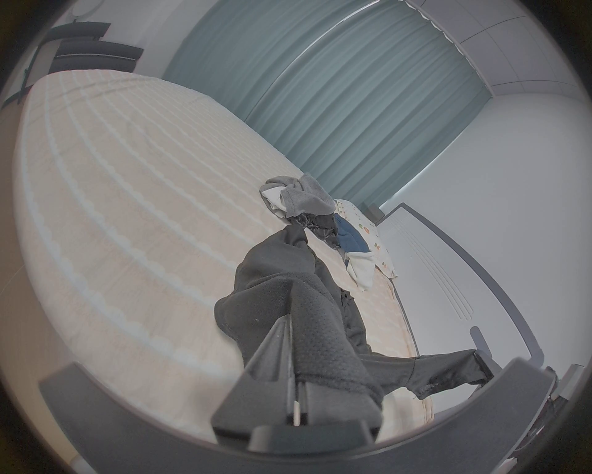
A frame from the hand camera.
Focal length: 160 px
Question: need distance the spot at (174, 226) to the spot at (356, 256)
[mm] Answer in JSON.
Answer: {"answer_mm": 531}

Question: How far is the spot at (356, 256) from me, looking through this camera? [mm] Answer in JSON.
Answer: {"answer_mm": 545}

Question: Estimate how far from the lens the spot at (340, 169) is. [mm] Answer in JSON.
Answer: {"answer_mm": 1548}

